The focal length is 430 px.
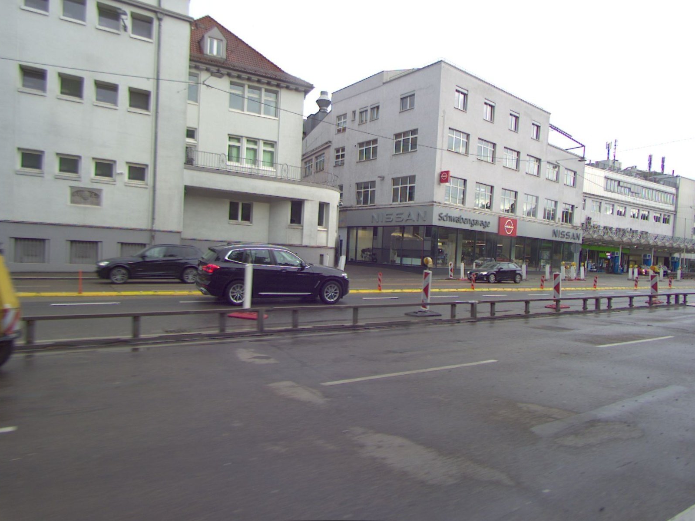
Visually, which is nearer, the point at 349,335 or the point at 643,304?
the point at 349,335

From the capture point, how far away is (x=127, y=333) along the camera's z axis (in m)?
7.29

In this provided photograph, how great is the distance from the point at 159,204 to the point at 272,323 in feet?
55.1

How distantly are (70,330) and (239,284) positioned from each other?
4554mm

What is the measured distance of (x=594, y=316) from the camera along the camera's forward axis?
42.2ft

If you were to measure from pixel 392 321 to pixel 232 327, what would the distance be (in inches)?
145

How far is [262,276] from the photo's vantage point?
1197 cm

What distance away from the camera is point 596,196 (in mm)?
74110

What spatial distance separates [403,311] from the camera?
1038cm

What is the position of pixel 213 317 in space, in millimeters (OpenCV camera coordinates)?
(-3094, 1257, 9813)

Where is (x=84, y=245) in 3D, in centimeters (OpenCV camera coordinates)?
(-1357, -71, 2169)

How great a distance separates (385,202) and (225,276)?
29284mm

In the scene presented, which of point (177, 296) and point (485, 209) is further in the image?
point (485, 209)

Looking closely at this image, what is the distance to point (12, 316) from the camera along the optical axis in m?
5.39

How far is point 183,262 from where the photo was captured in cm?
1114

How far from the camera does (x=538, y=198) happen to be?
153ft

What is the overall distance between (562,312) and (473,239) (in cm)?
2659

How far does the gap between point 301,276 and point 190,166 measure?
14509 millimetres

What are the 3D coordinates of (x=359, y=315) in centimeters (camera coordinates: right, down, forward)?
(32, 140, 1132)

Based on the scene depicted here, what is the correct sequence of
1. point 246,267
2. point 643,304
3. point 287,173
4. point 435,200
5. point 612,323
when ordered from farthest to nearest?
point 435,200, point 287,173, point 643,304, point 612,323, point 246,267

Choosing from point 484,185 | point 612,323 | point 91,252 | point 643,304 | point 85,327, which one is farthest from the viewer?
point 484,185

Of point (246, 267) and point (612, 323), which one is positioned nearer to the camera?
point (246, 267)

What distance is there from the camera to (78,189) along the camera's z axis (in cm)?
2135
